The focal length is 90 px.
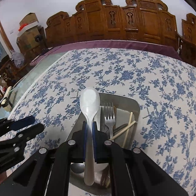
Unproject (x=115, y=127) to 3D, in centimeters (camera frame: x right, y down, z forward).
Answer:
(4.2, 7.1, 21.7)

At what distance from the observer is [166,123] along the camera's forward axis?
0.193 metres

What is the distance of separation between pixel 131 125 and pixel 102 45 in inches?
36.97

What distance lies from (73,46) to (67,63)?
77.1cm

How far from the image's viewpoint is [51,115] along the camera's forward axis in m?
0.275

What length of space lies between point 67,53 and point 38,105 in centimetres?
48.4

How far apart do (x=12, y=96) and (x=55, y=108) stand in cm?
40.5

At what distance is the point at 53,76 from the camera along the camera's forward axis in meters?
0.439

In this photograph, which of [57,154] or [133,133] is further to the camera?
[133,133]

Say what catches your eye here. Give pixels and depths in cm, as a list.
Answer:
- steel fork (110,116): 22.9 cm

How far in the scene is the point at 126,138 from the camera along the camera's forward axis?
0.194 m

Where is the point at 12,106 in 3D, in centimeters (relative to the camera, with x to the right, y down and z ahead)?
(-49.1, 4.5, 36.8)

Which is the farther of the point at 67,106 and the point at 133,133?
the point at 67,106

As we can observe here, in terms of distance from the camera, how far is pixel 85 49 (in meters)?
0.575

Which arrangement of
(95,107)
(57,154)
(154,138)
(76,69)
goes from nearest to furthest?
(57,154), (95,107), (154,138), (76,69)

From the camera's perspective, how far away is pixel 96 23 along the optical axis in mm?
939

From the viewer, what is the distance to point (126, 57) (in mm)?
421

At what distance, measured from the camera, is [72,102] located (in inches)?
11.61
